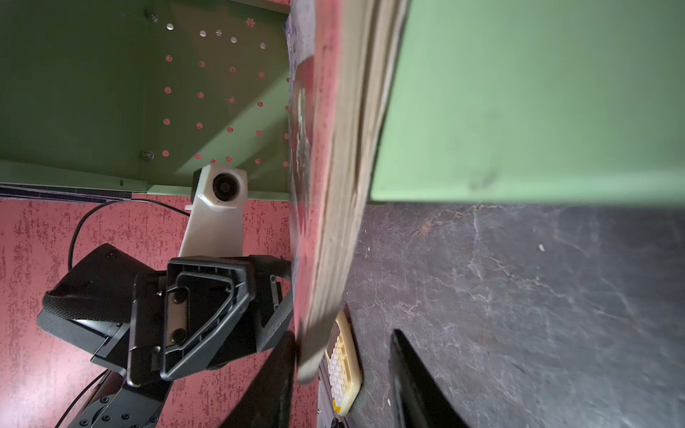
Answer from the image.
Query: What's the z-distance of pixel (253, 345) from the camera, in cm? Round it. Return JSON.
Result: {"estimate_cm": 17}
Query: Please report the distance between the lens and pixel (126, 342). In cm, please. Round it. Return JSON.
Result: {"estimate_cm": 21}
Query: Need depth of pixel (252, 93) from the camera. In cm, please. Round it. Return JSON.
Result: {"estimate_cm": 28}
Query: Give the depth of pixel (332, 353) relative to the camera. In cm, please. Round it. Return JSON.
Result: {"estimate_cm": 46}
